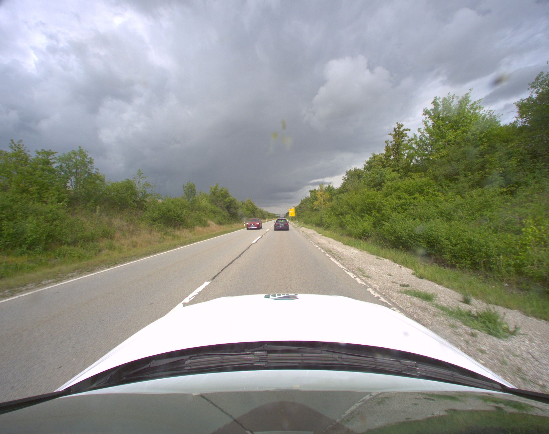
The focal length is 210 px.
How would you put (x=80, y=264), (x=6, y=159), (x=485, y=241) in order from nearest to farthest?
(x=485, y=241), (x=80, y=264), (x=6, y=159)

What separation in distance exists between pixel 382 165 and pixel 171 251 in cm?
1628

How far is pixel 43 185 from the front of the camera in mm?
11511

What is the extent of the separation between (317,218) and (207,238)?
19205 mm

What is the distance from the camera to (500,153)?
7.95 m

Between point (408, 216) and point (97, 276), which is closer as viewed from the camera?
point (97, 276)

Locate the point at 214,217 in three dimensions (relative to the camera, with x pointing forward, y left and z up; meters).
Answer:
(33.56, 10.42, -0.33)

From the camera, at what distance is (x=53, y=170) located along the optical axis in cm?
1202

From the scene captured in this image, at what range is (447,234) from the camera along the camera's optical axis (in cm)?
675

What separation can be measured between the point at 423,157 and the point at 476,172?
11.7 ft

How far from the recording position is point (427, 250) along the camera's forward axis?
765 cm

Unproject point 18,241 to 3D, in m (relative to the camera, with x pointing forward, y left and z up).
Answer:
(7.54, 9.54, -0.92)

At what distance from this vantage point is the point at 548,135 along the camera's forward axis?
24.6ft

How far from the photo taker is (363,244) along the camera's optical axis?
431 inches

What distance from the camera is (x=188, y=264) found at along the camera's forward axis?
22.6ft

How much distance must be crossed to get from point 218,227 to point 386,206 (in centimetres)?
2388

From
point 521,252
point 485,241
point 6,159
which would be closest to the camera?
point 521,252

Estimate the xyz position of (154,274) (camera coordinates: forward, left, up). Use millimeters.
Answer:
(5693, 3441, -1605)

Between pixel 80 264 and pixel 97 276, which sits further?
pixel 80 264

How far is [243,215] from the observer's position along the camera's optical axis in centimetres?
5334

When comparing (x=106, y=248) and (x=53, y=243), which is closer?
(x=53, y=243)

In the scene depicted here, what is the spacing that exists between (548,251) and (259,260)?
713cm

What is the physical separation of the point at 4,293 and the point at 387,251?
11.7 meters
